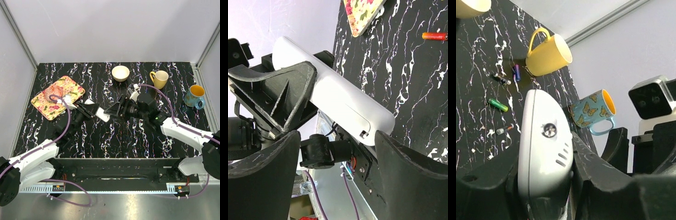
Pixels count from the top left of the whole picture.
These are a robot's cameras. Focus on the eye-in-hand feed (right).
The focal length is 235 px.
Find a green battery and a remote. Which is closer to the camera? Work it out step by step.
Green battery: at (497, 105), depth ≈ 44.1 cm
Remote: at (539, 167), depth ≈ 7.8 cm
Depths: 7.8 < 44.1
Closer: remote
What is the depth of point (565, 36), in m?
0.952
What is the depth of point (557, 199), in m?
0.087
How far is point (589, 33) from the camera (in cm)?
92.0
